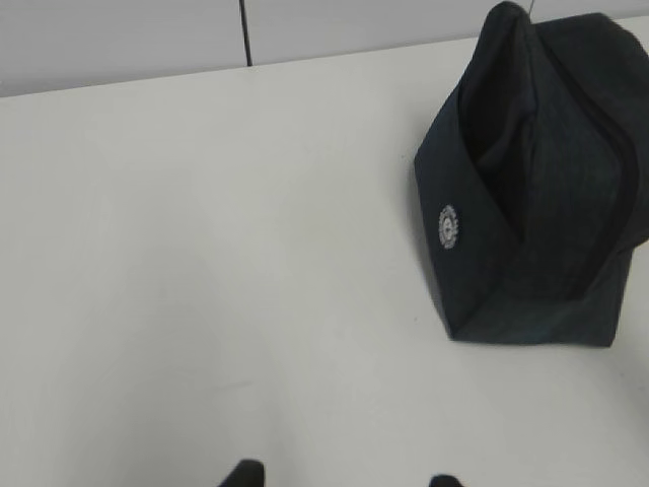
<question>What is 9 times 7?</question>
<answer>9 times 7 is 63.</answer>
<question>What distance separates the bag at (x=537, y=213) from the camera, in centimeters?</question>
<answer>28 centimetres</answer>
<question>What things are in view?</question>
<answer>Dark fabric bag, white table, gripper fingertips</answer>
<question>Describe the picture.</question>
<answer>A dark fabric bag with a round pale emblem sits on a white surface, with two dark gripper tips at the bottom edge.</answer>
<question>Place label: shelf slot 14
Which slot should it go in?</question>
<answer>Slot 14</answer>
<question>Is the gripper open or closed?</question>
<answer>Open</answer>
